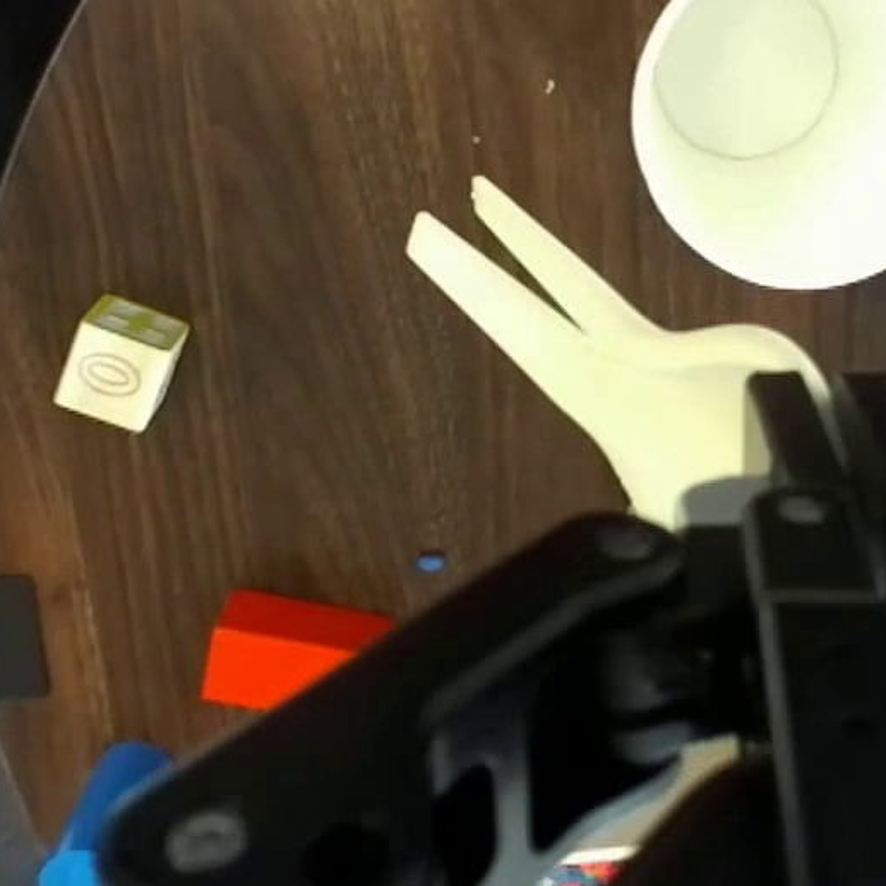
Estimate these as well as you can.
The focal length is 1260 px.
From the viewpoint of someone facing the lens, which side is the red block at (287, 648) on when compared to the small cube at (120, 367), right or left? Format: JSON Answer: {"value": "left"}
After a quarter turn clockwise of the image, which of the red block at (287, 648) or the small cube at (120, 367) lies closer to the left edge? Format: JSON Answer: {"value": "the red block"}
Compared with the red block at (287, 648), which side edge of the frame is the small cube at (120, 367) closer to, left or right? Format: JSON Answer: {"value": "left"}
